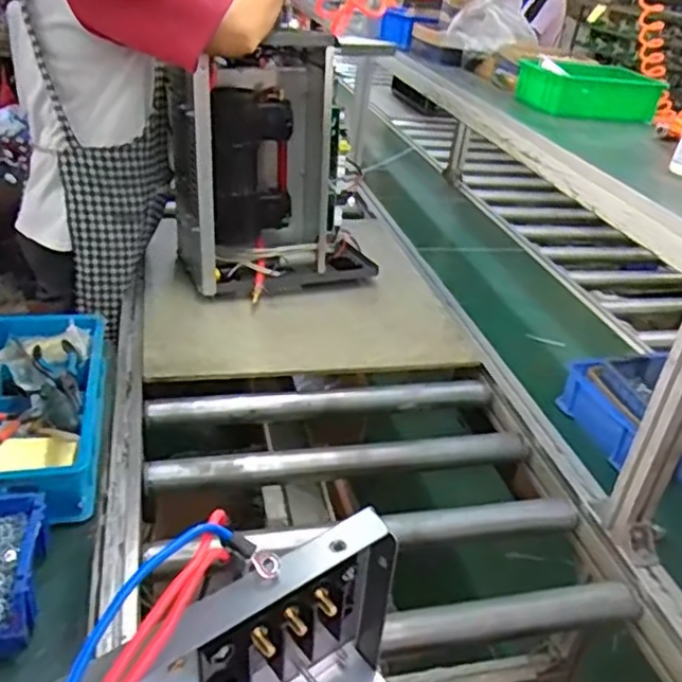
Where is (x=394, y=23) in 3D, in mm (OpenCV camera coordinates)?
(139, -825, 1786)

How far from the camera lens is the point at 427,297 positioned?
1488 millimetres

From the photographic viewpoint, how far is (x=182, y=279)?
1.402 metres

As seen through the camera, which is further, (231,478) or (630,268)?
(630,268)

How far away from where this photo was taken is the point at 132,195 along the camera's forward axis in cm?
130.7

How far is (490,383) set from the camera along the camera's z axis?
1.249 meters

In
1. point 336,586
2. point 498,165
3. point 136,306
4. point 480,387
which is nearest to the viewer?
point 336,586

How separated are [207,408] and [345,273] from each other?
0.482 meters

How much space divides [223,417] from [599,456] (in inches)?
23.87

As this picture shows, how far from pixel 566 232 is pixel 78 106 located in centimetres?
139.0

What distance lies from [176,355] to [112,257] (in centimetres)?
26.0

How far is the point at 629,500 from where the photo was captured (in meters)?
0.881

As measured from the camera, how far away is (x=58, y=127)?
121.7 cm

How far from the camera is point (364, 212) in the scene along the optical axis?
77.03 inches

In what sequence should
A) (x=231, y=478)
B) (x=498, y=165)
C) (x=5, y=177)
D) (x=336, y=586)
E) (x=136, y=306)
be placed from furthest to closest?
(x=498, y=165) → (x=5, y=177) → (x=136, y=306) → (x=231, y=478) → (x=336, y=586)

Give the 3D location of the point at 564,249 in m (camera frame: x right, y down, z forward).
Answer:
(0.658, -0.269, 2.019)

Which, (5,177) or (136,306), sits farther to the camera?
(5,177)

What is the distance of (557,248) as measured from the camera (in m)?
2.031

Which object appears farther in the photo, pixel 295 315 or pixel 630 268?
pixel 630 268

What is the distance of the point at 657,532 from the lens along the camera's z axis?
35.71 inches

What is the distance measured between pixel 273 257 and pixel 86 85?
0.457 m

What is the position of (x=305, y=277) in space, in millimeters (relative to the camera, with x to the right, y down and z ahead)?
(-74, -132, 1438)

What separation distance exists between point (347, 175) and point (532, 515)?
2.452 feet
